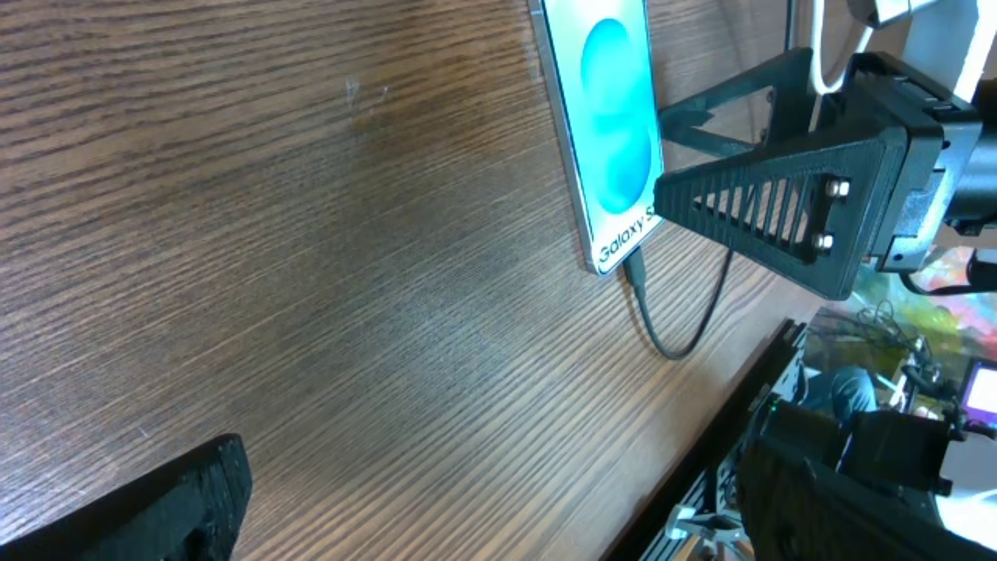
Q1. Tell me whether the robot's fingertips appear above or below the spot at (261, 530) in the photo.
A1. above

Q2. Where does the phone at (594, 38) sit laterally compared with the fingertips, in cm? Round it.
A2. right by 4cm

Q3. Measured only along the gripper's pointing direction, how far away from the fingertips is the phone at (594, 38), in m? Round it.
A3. 0.18m

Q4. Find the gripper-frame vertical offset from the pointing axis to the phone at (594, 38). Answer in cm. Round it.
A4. up by 7cm

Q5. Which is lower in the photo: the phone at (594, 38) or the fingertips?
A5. the fingertips

